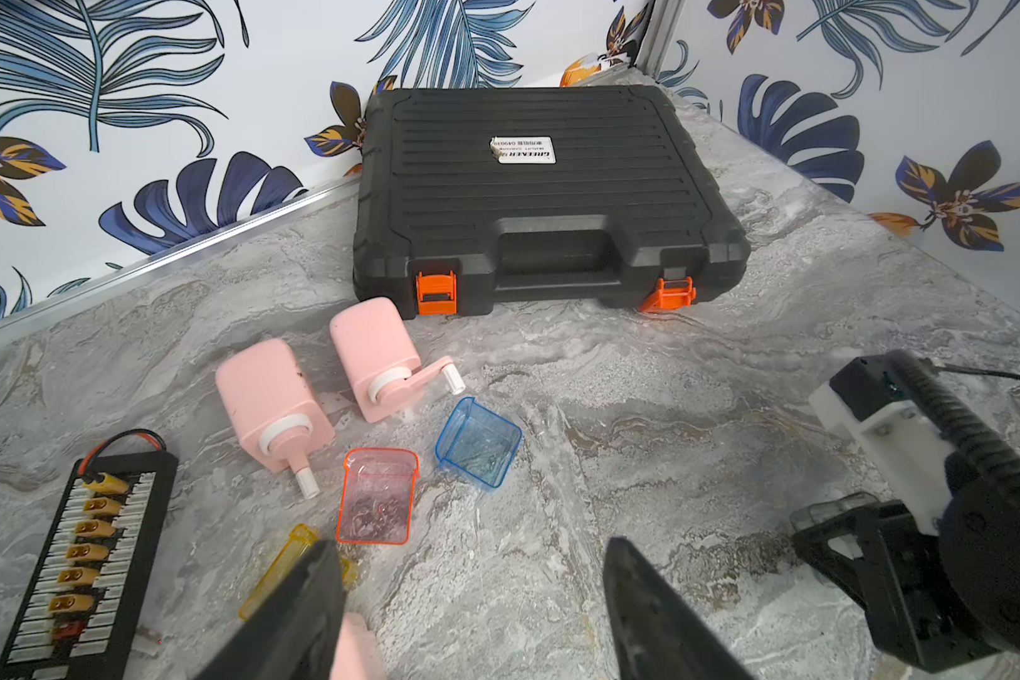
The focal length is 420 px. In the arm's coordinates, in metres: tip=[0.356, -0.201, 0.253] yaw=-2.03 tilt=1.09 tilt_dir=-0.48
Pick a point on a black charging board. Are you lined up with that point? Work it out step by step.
Black charging board: pixel (66, 673)
Where the gripper would land if lowered straight down: (462, 621)
Offset right in the picture ~ -0.239 m
Offset up in the picture ~ -0.024 m
Picture right, in the arm's axes = (cos(yaw), sin(yaw)) = (cos(-2.03), sin(-2.03)) = (-0.443, -0.896)
Picture up, in the arm's axes = (-sin(yaw), cos(yaw)) = (0.896, -0.443)
Move = offset right * picture right + offset up * picture up = -0.239 * (-0.443, -0.896) + (-0.024) * (0.896, -0.443) = (0.084, 0.225) m
New position = tip + move = (0.356, -0.201) + (0.084, 0.225) = (0.440, 0.024) m
Length of the move = sqrt(0.084**2 + 0.225**2) = 0.240 m
Lined up (within 0.02 m)? 0.240 >= 0.02, so no
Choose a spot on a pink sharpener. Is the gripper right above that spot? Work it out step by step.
Pink sharpener: pixel (279, 422)
Where the gripper would land if lowered straight down: (462, 621)
Offset right in the picture ~ -0.124 m
Offset up in the picture ~ 0.103 m
Picture right, in the arm's axes = (cos(yaw), sin(yaw)) = (cos(-2.03), sin(-2.03)) = (-0.443, -0.896)
Picture up, in the arm's axes = (-sin(yaw), cos(yaw)) = (0.896, -0.443)
Move = offset right * picture right + offset up * picture up = -0.124 * (-0.443, -0.896) + 0.103 * (0.896, -0.443) = (0.147, 0.065) m
New position = tip + move = (0.356, -0.201) + (0.147, 0.065) = (0.503, -0.136) m
Length of the move = sqrt(0.147**2 + 0.065**2) = 0.161 m
Lined up (within 0.02 m)? 0.161 >= 0.02, so no
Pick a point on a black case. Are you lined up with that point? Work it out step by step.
Black case: pixel (605, 221)
Where the gripper would land if lowered straight down: (462, 621)
Offset right in the picture ~ 0.129 m
Offset up in the picture ~ 0.287 m
Picture right, in the arm's axes = (cos(yaw), sin(yaw)) = (cos(-2.03), sin(-2.03)) = (-0.443, -0.896)
Picture up, in the arm's axes = (-sin(yaw), cos(yaw)) = (0.896, -0.443)
Move = offset right * picture right + offset up * picture up = 0.129 * (-0.443, -0.896) + 0.287 * (0.896, -0.443) = (0.200, -0.243) m
New position = tip + move = (0.356, -0.201) + (0.200, -0.243) = (0.556, -0.444) m
Length of the move = sqrt(0.200**2 + (-0.243)**2) = 0.315 m
Lined up (within 0.02 m)? 0.315 >= 0.02, so no
